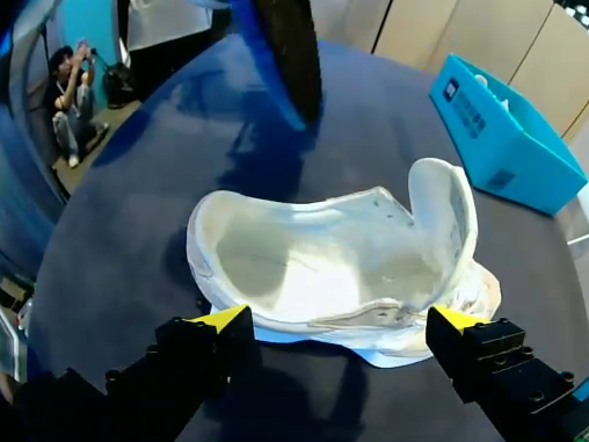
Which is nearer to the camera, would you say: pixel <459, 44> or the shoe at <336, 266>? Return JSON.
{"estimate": "shoe at <336, 266>"}

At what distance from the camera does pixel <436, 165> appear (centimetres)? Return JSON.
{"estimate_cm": 10.2}

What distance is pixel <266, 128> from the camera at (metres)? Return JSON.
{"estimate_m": 0.354}

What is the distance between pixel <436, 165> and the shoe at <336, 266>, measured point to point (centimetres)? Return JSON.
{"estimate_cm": 10.8}

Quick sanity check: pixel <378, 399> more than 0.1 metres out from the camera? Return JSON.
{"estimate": true}

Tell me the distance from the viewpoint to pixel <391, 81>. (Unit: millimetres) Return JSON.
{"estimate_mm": 528}

